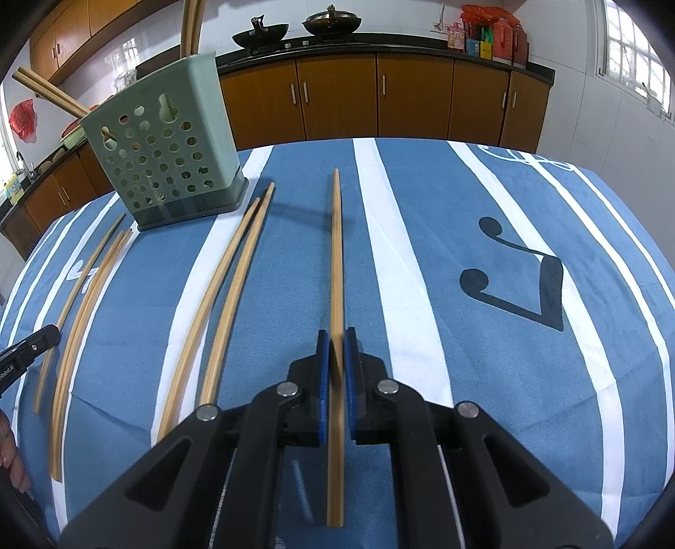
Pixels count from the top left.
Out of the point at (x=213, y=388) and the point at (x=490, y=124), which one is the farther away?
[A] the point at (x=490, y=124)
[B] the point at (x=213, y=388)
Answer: A
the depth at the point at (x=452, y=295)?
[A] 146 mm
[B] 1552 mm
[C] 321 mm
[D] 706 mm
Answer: A
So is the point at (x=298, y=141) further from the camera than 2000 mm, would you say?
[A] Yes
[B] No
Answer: B
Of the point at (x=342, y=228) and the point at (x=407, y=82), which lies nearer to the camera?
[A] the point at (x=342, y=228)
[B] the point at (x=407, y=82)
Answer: A
